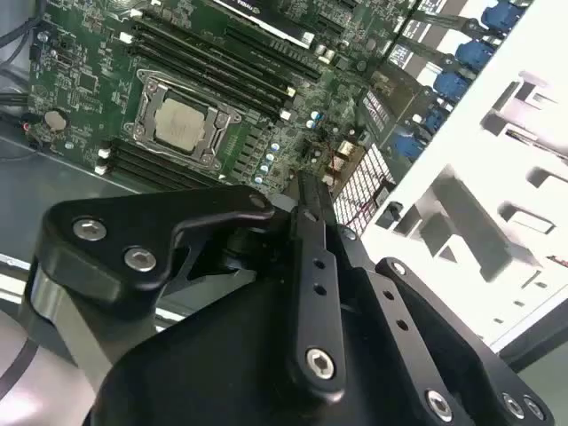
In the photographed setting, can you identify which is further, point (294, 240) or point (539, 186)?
point (539, 186)

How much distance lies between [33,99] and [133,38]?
129mm

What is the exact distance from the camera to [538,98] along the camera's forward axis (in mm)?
315

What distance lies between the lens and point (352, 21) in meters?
0.29

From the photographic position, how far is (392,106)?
242mm

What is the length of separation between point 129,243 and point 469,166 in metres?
0.38

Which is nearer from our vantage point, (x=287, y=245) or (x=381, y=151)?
(x=287, y=245)

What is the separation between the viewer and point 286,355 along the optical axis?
0.07 metres

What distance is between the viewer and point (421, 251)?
440 millimetres

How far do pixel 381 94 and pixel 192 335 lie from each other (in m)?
0.25

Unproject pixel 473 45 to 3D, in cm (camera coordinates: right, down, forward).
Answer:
(10.4, -9.0, 19.0)

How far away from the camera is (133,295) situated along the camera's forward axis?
6.9 centimetres

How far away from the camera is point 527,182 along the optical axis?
1.233ft

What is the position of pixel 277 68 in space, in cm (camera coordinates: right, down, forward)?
(-0.5, -12.7, 31.3)

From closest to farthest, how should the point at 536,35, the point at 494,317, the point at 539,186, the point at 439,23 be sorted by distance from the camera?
1. the point at 536,35
2. the point at 439,23
3. the point at 539,186
4. the point at 494,317

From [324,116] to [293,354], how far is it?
11.70 inches

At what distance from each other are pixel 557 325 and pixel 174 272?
83.31 inches

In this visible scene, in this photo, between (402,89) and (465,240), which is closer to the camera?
(402,89)

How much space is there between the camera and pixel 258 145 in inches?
13.89

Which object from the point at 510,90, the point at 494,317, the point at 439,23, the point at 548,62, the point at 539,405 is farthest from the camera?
the point at 494,317

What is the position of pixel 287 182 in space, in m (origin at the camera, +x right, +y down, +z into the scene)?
(0.005, -0.030, 0.374)

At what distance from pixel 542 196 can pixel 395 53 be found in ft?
0.80

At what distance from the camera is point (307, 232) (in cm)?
11.3
